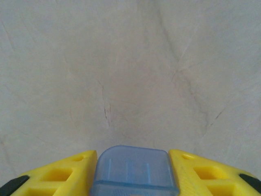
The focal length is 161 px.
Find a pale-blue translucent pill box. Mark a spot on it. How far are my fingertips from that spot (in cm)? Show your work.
Where the fingertips would meet: at (131, 159), depth ≈ 9.3 cm
Pale-blue translucent pill box: at (134, 169), depth ≈ 7.5 cm
Forward = object depth − fingertip depth = 7.5 − 9.3 = -1.8 cm
Right of the fingertips ≈ 0.1 cm
Down from the fingertips ≈ -0.2 cm
Total distance = √(forward² + right² + down²) = √((-1.8)² + 0.1² + (-0.2)²) = 1.8 cm
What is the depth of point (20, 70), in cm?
11.1
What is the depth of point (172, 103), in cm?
14.7
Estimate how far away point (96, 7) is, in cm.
11.3
